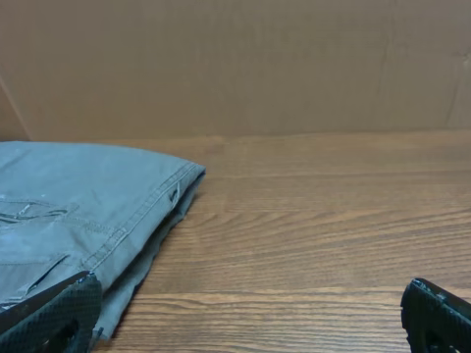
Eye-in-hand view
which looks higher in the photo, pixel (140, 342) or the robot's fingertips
The robot's fingertips.
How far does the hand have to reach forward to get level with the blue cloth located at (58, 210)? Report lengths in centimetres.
About 18.8 cm.
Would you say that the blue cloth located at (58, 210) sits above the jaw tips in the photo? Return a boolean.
True.
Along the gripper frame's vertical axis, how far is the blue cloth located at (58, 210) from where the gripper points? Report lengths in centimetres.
9.0 cm down.
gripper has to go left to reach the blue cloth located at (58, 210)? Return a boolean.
True
